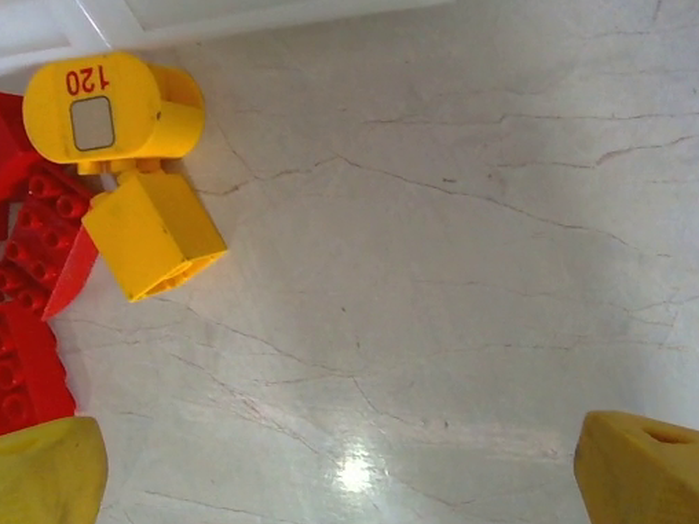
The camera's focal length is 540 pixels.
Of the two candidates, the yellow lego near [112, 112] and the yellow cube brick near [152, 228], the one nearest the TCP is the yellow cube brick.
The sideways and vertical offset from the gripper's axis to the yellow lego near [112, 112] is 3.3 inches to the left and 1.1 inches up.
